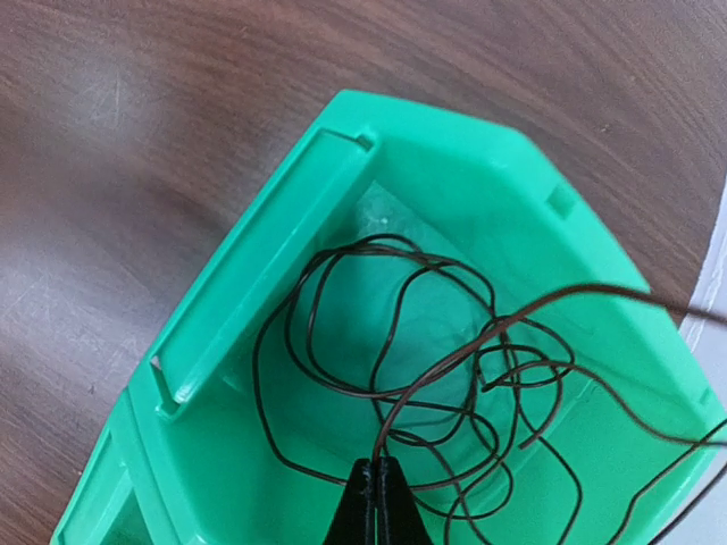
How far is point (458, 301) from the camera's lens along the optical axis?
5.81 inches

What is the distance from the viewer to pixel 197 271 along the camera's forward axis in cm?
13.8

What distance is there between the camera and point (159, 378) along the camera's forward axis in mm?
101

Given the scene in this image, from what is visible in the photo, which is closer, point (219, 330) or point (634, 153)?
point (219, 330)

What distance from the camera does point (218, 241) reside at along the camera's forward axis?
0.451ft

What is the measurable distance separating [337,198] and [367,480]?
0.233ft

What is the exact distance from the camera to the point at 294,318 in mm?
139

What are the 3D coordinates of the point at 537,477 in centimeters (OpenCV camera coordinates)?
(7.7, 9.4, 14.7)

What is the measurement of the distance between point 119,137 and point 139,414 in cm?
10.6

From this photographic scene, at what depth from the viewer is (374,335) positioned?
0.477 ft

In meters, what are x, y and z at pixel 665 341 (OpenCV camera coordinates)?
(0.080, 0.019, 0.082)

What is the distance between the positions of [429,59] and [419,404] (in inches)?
5.53

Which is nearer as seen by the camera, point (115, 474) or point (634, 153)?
point (115, 474)

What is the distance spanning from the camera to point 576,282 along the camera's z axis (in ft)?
0.286

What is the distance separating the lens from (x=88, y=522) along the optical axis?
103mm

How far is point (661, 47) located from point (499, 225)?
0.196 metres

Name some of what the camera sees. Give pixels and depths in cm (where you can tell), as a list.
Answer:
- green bin (262,262): 10.1 cm
- thin black cable (427,376)

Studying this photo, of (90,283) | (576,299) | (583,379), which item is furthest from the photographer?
(583,379)
